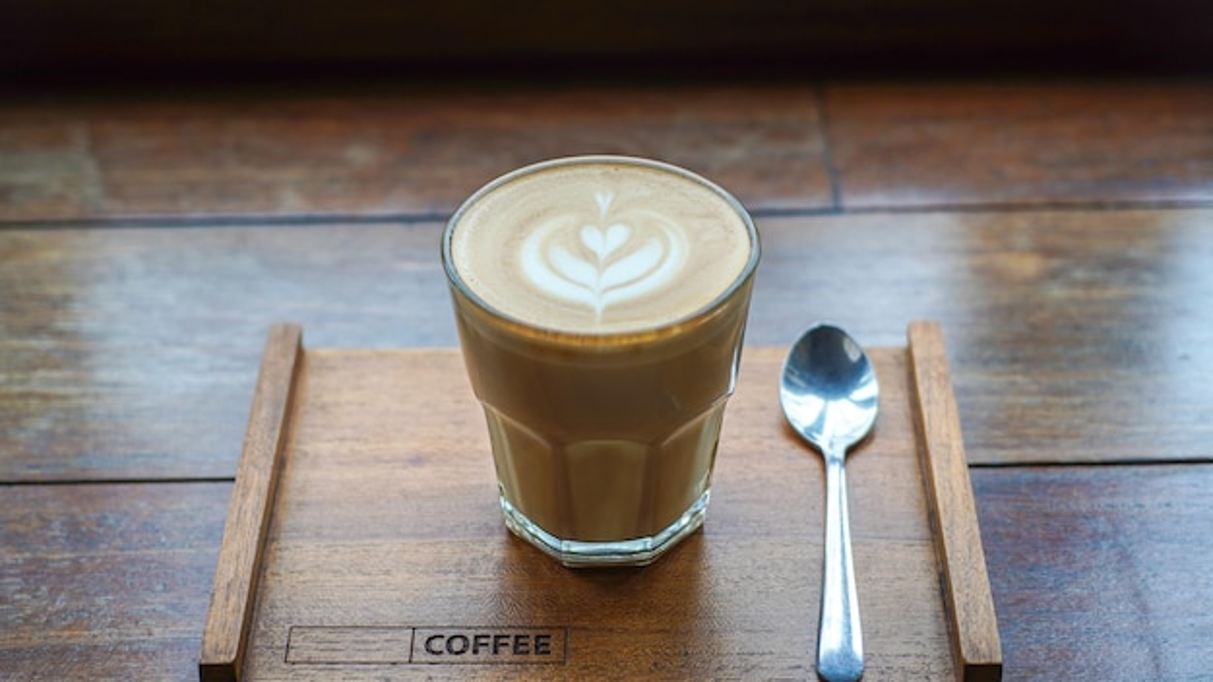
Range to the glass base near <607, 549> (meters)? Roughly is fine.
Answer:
0.59m.
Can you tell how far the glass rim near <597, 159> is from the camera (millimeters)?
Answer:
594mm.
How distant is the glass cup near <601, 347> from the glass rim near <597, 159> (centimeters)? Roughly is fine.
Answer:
9cm.
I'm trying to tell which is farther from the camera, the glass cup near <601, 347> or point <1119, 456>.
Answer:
Point <1119, 456>.
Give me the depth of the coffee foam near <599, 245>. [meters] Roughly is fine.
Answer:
0.57m.
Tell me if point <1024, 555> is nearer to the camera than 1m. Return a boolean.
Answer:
True
